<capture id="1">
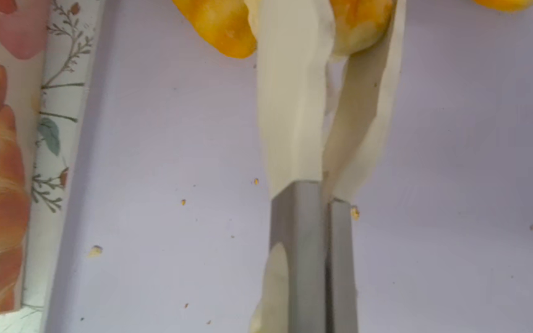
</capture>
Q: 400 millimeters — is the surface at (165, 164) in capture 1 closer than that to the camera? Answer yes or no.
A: Yes.
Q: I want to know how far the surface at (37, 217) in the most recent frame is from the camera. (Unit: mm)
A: 247 millimeters.
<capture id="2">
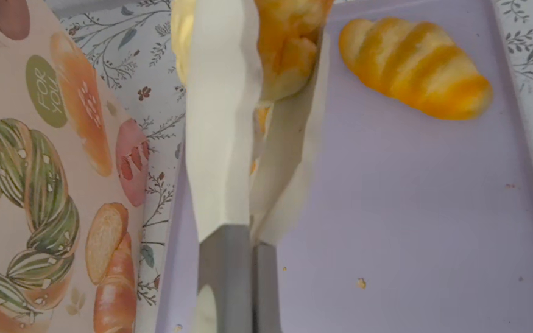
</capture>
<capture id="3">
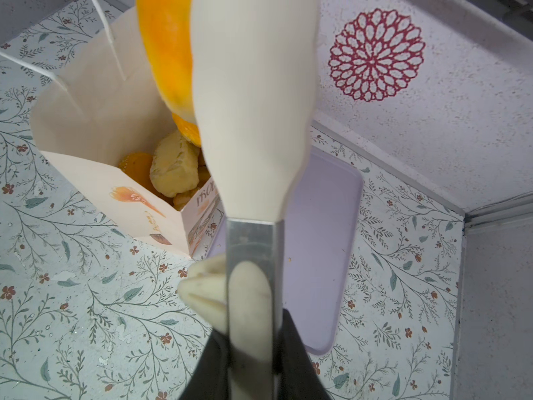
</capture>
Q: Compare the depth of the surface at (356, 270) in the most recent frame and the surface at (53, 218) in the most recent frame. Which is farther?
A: The surface at (356, 270) in the most recent frame.
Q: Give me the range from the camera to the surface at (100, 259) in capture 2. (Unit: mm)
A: 269 millimeters.
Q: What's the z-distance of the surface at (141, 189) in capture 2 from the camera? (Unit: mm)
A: 355 millimeters.
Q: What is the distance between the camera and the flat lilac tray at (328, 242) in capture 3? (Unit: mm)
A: 478 millimeters.
